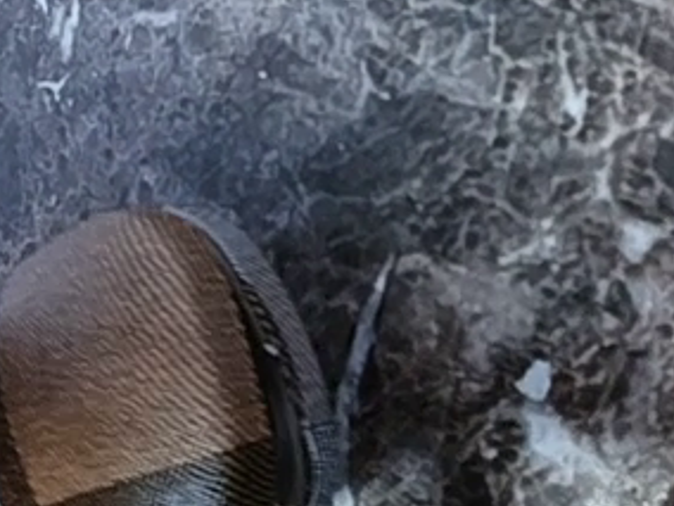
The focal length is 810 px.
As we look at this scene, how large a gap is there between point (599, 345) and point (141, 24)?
0.13m

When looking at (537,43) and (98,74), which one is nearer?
(537,43)

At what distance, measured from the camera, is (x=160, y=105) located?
0.17 m

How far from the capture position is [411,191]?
12.6 centimetres

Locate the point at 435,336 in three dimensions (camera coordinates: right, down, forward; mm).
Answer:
(15, 13, 123)

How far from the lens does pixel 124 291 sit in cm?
11.4

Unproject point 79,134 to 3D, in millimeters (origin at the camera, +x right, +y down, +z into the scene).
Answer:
(-65, -28, 196)

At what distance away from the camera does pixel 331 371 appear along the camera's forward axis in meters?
0.14

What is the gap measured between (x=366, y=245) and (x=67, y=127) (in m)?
0.11

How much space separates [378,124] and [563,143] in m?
0.03

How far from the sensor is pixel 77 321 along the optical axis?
117 mm

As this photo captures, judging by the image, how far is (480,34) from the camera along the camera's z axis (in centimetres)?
11.8

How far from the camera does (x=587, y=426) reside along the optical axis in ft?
0.35

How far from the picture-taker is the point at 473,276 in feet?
0.39

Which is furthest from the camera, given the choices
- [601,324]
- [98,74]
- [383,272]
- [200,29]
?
[98,74]

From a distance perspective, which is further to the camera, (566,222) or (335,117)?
(335,117)

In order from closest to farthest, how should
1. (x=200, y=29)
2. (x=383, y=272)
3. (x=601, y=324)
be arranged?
1. (x=601, y=324)
2. (x=383, y=272)
3. (x=200, y=29)

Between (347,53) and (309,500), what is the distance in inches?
2.88

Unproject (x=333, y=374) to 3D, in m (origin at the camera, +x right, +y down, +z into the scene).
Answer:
(-0.001, 0.020, 0.137)

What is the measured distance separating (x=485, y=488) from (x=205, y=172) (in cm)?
8.3

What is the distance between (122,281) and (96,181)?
0.272ft

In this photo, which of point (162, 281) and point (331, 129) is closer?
point (162, 281)

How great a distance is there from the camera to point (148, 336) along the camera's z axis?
0.11 meters
